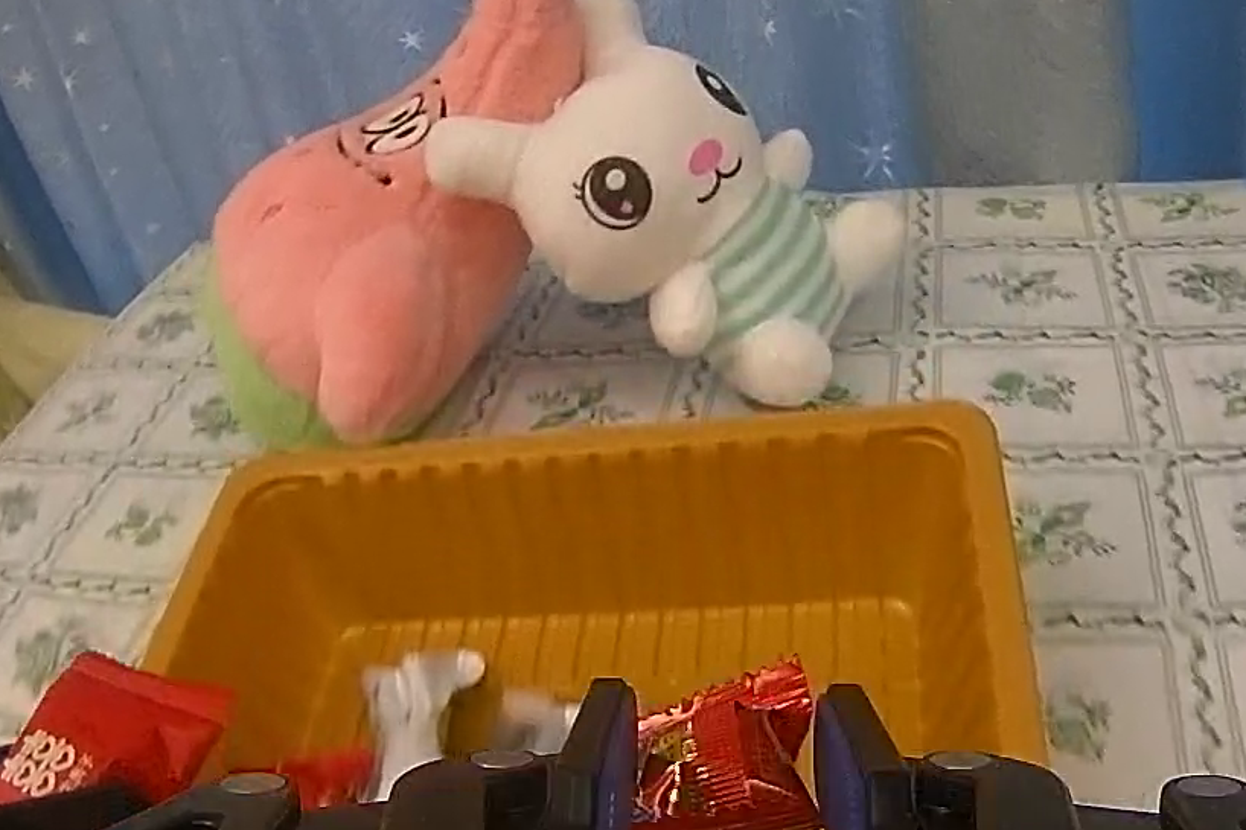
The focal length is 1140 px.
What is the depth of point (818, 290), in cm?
48.0
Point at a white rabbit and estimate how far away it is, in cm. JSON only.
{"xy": [655, 192], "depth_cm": 44.1}
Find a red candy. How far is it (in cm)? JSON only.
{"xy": [105, 721], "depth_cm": 18.9}
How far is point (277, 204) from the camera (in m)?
0.46
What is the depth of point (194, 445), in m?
0.54
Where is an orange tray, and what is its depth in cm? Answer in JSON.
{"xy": [672, 556], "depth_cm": 38.4}
